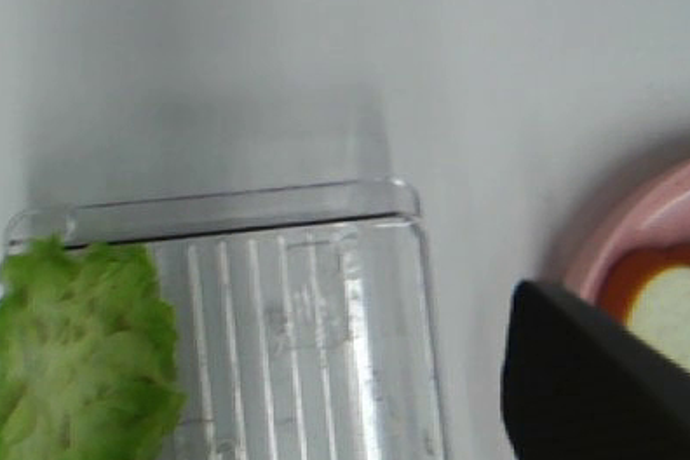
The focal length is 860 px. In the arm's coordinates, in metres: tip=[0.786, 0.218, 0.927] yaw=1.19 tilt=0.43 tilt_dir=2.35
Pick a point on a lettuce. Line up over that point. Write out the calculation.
Lettuce: at (75, 394)
Going straight down, the gripper lands at: (132, 220)
Error right in the image ≈ -0.019 m
Error up in the image ≈ -0.055 m
Image right, in the arm's axes = (cos(yaw), sin(yaw)) = (cos(1.19), sin(1.19)) = (0.372, 0.928)
Image up, in the arm's axes = (-sin(yaw), cos(yaw)) = (-0.928, 0.372)
Move = error right × image right + error up × image up = -0.019 × (0.372, 0.928) + (-0.055) × (-0.928, 0.372) = (0.044, -0.038) m
New position = tip + move = (0.786, 0.218) + (0.044, -0.038) = (0.830, 0.180) m
Distance to move = √(0.044² + (-0.038)²) = 0.058 m
Lined up already (within 0.02 m)? 0.058 ≥ 0.02, so no
